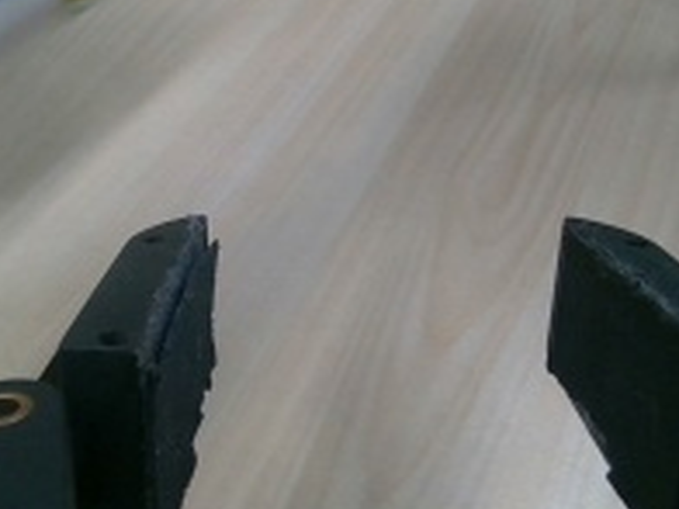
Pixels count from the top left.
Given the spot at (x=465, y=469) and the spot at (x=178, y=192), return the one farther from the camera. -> The spot at (x=178, y=192).
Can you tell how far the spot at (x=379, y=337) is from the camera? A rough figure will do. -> 193 millimetres.
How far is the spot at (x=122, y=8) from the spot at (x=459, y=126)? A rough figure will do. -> 124 millimetres.
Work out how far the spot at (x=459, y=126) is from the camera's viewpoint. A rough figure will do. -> 244 millimetres.
